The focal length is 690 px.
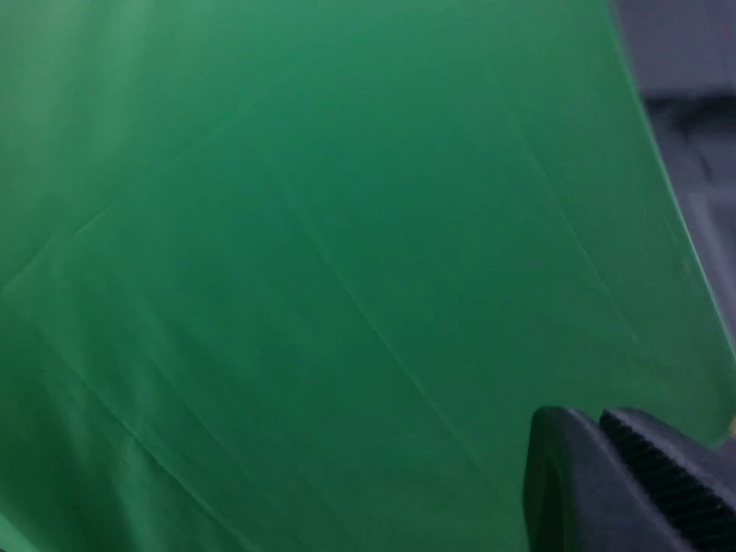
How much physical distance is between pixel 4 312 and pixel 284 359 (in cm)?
26.6

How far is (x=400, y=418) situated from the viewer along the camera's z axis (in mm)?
764

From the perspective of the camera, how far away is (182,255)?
64.9 centimetres

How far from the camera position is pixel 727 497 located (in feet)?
0.303

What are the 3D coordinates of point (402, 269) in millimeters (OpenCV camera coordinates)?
(36, -7, 725)

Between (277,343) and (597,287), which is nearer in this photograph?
(277,343)

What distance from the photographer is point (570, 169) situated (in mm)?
763

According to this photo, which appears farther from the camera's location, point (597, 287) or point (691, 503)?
point (597, 287)

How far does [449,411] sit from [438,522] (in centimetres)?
13.8

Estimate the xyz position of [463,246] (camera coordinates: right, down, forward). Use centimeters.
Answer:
(10.1, -3.1, 74.2)

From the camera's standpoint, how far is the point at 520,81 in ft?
2.372

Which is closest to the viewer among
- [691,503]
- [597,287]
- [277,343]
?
[691,503]

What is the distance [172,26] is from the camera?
1.985ft

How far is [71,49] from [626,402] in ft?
2.360

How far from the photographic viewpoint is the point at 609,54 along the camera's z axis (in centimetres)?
75.0

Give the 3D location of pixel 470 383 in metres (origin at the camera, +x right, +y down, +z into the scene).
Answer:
(0.114, 0.121, 0.783)

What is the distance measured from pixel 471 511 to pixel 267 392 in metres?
0.297

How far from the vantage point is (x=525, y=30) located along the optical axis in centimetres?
71.4

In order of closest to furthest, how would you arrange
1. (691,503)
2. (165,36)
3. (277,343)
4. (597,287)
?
(691,503), (165,36), (277,343), (597,287)

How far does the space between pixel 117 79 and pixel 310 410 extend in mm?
375

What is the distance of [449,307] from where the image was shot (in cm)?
75.3

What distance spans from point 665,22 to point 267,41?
68.9 centimetres

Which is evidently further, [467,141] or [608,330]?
[608,330]
